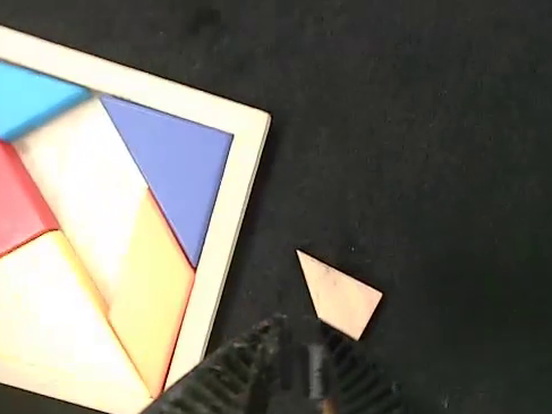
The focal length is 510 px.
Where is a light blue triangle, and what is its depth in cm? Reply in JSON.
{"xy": [18, 99], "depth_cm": 17.5}
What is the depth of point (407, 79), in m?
0.184
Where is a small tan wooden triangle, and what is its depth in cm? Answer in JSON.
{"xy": [346, 303], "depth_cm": 19.2}
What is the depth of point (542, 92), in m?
0.187
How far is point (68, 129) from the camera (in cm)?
17.9
